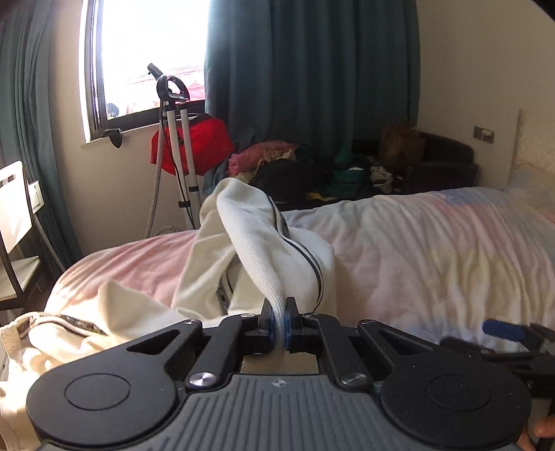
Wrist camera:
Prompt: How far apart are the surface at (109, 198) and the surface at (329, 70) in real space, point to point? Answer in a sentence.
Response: As the crow flies, the surface at (109, 198) to the surface at (329, 70) is 159 cm.

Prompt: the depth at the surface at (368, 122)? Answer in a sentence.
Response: From where the picture was taken, the surface at (368, 122) is about 160 cm away.

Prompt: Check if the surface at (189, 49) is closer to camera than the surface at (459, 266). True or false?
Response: False

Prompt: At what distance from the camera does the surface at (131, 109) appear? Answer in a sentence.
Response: From where the picture was taken, the surface at (131, 109) is about 130 cm away.

